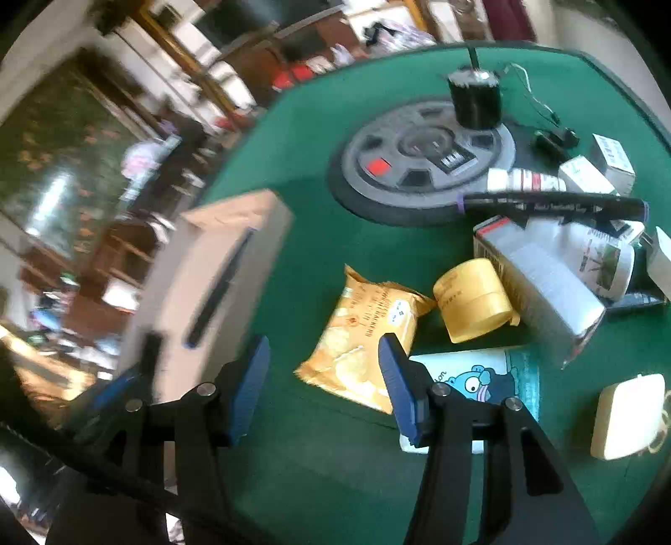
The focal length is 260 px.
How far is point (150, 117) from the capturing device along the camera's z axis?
7.213 feet

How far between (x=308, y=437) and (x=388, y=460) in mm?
56

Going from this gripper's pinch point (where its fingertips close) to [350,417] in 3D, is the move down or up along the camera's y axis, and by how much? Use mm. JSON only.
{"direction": "down", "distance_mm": 52}

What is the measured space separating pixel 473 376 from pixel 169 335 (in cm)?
31.7

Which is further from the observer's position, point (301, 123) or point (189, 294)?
point (301, 123)

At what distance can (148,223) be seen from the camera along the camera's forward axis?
1.32 meters

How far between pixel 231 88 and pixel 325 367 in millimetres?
2981

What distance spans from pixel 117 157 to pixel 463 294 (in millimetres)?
3387

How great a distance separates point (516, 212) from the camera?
12.0cm

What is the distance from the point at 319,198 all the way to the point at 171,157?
1632 millimetres

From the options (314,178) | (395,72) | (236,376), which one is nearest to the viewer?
(236,376)

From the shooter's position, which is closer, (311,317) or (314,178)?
(311,317)

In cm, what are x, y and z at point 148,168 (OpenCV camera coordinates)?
(-124.7, -77.2, 141.7)

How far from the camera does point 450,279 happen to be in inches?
4.75

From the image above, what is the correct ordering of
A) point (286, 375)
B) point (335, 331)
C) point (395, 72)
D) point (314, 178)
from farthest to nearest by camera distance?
point (395, 72) > point (314, 178) > point (286, 375) > point (335, 331)

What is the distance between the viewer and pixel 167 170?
1.35m

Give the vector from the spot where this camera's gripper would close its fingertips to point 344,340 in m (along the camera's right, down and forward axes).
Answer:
(0.011, 0.000, 0.016)

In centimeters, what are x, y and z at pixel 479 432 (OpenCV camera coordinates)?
(4.9, 4.9, 6.0)

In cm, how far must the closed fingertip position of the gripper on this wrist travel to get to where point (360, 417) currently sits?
5.6

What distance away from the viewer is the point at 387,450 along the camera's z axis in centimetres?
12.5

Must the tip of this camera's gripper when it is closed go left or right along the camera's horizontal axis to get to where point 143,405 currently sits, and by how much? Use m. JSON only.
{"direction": "left", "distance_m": 0.060}

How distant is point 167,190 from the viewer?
54.28 inches

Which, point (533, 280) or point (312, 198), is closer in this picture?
point (533, 280)

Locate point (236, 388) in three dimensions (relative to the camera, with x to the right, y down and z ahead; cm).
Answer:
(-2.9, 3.7, 7.8)

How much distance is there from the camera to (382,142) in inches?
10.17

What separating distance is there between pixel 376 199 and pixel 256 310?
0.481ft

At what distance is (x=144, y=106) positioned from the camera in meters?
2.12
